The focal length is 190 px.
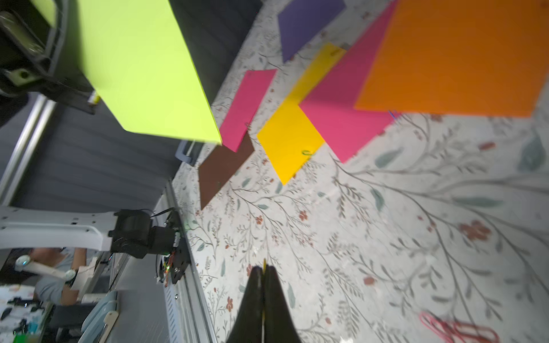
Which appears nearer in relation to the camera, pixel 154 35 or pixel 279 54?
pixel 154 35

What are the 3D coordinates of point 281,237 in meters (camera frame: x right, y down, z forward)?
(0.022, 0.094, 0.281)

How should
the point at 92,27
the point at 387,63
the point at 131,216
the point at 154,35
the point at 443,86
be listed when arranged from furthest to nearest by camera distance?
the point at 131,216 → the point at 387,63 → the point at 443,86 → the point at 92,27 → the point at 154,35

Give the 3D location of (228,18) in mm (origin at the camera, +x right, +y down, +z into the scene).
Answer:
(-128, -480, 660)

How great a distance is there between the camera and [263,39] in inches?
22.06

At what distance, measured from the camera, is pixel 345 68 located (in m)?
0.301

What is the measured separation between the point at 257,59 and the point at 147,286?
0.682 m

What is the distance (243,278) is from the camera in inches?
12.05

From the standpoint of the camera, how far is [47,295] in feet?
3.788

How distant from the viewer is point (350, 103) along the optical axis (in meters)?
0.273

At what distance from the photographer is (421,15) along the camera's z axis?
24.2 cm

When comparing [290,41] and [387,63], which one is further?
[290,41]

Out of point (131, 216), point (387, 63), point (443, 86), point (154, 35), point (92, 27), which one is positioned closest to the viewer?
point (154, 35)

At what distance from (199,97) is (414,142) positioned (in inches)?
8.41

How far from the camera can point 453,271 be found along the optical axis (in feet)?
0.500

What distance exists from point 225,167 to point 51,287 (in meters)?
1.515

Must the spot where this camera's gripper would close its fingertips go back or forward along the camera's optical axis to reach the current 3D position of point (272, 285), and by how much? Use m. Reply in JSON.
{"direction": "back", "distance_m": 0.017}

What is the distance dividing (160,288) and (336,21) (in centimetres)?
68.5

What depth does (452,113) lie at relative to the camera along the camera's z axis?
0.186 meters

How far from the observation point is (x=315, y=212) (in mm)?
255

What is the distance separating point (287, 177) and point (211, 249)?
0.719 feet

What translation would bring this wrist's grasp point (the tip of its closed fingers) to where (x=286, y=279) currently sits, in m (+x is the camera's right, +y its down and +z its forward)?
(0.026, 0.086, 0.157)

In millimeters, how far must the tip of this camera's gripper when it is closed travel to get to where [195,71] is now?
121

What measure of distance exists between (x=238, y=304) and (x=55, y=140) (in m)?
0.683

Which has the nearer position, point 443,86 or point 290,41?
point 443,86

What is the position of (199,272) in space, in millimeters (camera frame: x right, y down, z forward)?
(-138, 200, 398)

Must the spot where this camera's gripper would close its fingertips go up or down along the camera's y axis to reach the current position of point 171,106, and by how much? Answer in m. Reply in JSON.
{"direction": "up", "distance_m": 0.098}
